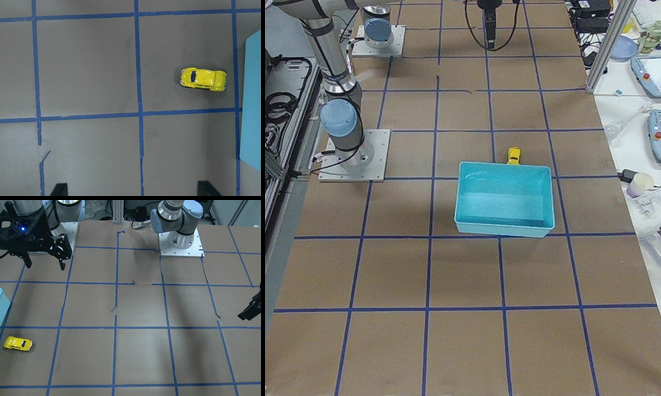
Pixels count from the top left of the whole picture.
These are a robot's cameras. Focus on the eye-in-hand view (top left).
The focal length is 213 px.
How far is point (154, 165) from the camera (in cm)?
52.3
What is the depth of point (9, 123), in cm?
51.4
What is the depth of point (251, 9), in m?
0.51
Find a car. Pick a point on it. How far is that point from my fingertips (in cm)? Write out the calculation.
Where the fingertips would meet: pixel (131, 186), depth ~ 16.0 cm
Car: pixel (203, 79), depth ~ 47.9 cm
Ahead = object depth - fingertip depth = 47.9 - 16.0 = 31.9 cm
Right of the fingertips ~ 18.7 cm
Down from the fingertips ~ -12.6 cm
Straight-line distance = sqrt(ahead**2 + right**2 + down**2) = sqrt(31.9**2 + 18.7**2 + (-12.6)**2) = 39.1 cm
